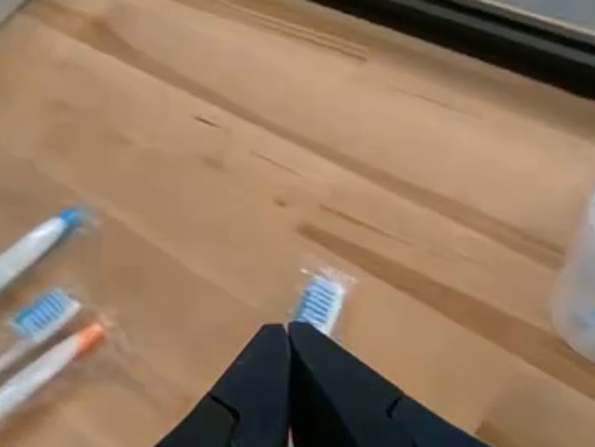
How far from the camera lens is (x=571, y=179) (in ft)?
0.917

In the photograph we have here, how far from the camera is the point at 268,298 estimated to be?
0.265m

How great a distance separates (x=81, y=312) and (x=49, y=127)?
13.0cm

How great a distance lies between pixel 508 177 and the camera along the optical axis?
11.17 inches

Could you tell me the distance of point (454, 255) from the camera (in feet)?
0.874

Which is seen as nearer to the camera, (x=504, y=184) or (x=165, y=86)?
(x=504, y=184)

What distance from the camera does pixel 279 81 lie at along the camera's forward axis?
331mm

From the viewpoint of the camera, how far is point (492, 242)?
10.53 inches

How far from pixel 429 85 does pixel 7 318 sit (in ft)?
0.834

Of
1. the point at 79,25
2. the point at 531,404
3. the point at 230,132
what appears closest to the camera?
the point at 531,404

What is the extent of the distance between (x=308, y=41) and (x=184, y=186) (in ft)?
0.391

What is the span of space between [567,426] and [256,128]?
204mm

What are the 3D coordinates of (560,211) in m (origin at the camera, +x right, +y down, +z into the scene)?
(0.120, -0.005, 0.272)

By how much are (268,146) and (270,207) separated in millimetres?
39

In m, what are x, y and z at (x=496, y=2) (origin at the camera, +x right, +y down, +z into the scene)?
(0.107, -0.120, 0.324)

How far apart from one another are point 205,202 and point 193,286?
1.88 inches

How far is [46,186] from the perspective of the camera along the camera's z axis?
1.020 ft

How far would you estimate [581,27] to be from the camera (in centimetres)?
31.1

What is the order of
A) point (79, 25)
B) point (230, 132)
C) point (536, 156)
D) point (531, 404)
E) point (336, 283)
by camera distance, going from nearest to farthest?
point (531, 404) → point (336, 283) → point (536, 156) → point (230, 132) → point (79, 25)

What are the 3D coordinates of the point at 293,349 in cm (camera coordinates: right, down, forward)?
(-0.1, 2.0, 8.9)

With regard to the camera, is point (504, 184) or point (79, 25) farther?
point (79, 25)

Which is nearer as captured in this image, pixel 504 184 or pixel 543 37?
pixel 504 184

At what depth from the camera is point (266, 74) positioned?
0.334 metres
